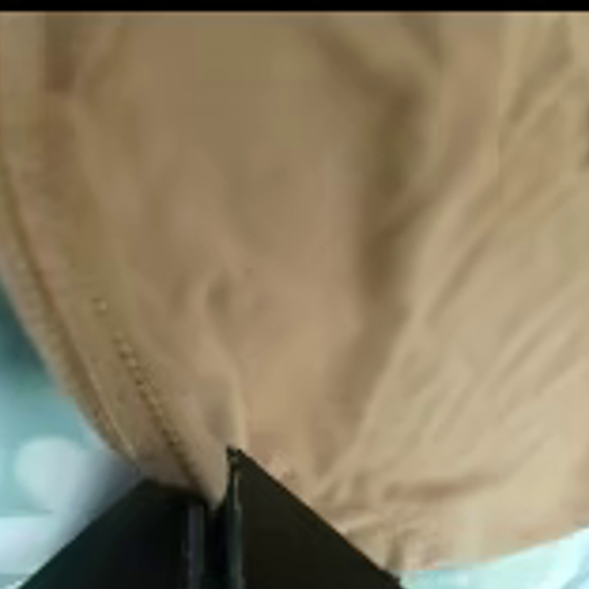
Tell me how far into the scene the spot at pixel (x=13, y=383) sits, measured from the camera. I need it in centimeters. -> About 16.9cm.
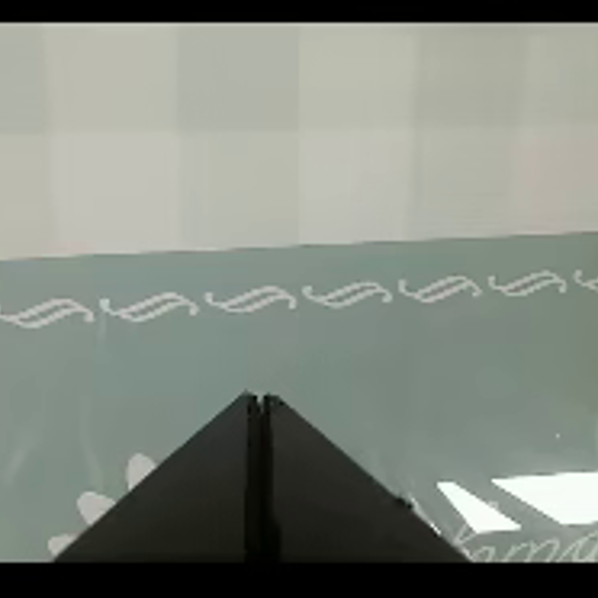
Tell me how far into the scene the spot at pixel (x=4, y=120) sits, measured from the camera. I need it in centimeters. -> About 23.4cm.
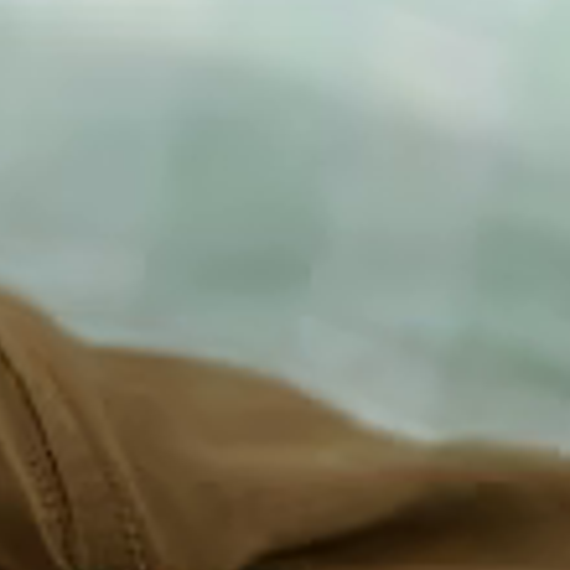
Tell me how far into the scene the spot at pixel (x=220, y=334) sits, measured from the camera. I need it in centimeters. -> About 27.2cm.
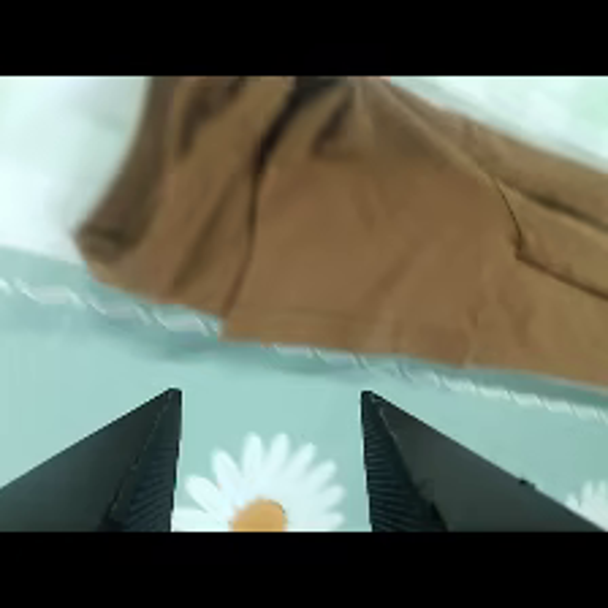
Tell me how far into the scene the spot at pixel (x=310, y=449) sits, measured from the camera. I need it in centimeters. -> About 40.0cm.
